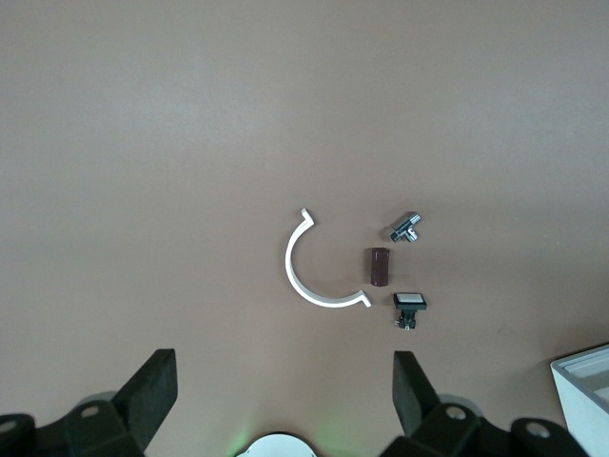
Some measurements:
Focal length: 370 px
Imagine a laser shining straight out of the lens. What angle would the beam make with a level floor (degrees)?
78
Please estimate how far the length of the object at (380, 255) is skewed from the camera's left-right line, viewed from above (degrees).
88
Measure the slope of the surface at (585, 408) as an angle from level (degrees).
87
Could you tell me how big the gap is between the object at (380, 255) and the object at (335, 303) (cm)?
2.0
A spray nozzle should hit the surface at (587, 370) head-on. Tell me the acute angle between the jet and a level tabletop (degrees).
86
